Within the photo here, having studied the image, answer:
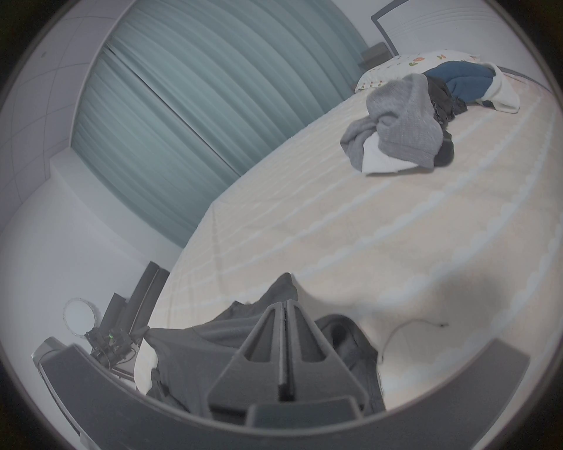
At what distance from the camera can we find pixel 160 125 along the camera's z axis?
1.088 m

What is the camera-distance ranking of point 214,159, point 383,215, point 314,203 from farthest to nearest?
point 214,159 > point 314,203 > point 383,215

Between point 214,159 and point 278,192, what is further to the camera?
point 214,159

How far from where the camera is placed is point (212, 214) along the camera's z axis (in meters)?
0.981

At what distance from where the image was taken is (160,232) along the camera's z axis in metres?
2.013

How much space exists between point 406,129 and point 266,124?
131.9 centimetres

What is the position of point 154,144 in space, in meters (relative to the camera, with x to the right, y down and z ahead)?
(-1.351, -0.856, 1.200)

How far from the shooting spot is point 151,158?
1.299 metres

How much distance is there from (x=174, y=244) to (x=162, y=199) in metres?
0.847

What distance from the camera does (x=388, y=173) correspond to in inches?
8.57

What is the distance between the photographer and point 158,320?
1.595 ft

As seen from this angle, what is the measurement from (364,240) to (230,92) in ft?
4.894

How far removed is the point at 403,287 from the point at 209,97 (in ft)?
5.355

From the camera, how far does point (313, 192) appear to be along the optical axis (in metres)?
0.329

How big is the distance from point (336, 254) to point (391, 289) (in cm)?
8.4

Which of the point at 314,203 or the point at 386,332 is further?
the point at 314,203

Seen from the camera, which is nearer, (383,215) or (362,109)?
(383,215)

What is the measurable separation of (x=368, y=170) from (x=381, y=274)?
0.177m

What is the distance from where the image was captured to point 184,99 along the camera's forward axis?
967 millimetres

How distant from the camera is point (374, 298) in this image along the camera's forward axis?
0.435 ft

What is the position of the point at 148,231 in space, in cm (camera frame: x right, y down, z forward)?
(-199.7, 10.0, 184.5)

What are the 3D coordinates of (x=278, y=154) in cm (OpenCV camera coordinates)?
(-1.4, -40.6, 83.3)

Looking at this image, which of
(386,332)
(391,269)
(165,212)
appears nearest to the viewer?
(386,332)
